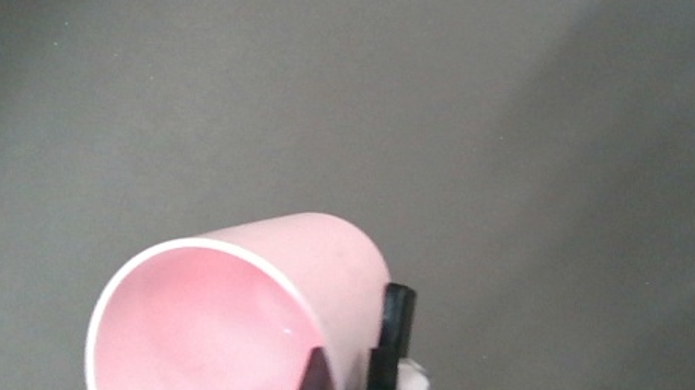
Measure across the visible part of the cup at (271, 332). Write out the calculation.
Actual size ≈ 8.1 cm
Edge pixels: (88, 329), (378, 335)
Size in the image = √((378 - 88)² + (335 - 329)²) = 290 px
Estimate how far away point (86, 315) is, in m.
0.623
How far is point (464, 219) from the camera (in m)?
0.572
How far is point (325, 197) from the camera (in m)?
0.569
